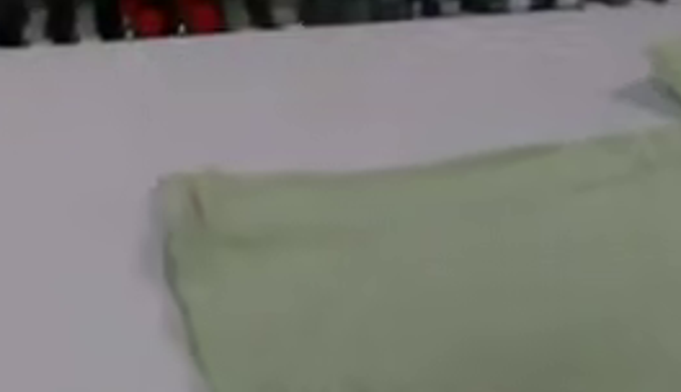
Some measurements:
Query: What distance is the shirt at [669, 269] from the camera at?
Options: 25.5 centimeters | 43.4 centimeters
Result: 43.4 centimeters
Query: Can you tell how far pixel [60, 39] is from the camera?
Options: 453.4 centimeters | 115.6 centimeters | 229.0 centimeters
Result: 115.6 centimeters
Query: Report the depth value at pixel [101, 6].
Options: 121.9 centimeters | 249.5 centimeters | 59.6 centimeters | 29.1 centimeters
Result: 121.9 centimeters
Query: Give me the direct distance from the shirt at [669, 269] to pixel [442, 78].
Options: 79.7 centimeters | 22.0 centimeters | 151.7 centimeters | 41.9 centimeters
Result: 22.0 centimeters
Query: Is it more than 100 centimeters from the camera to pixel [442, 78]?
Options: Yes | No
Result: No
